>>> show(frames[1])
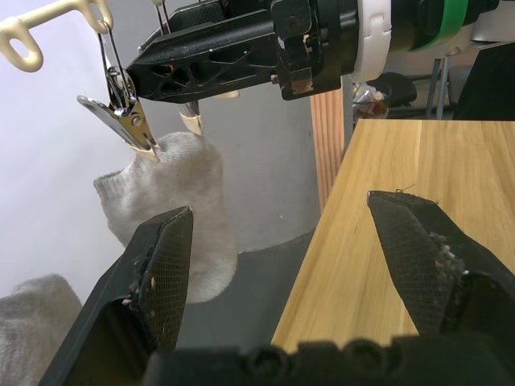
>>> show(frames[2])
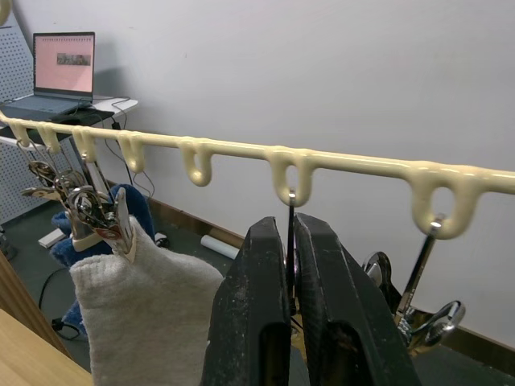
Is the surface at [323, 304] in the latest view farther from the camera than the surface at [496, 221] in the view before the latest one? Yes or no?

No.

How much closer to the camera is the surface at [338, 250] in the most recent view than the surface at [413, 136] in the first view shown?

49.6 cm.

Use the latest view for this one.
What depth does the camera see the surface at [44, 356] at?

28.5 cm.

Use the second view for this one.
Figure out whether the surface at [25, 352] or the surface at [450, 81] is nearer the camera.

The surface at [25, 352].

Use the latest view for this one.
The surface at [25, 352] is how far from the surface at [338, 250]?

34.4 cm.

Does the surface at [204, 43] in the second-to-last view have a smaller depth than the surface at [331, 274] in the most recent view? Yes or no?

No.

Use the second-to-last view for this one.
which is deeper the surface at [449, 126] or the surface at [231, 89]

The surface at [449, 126].

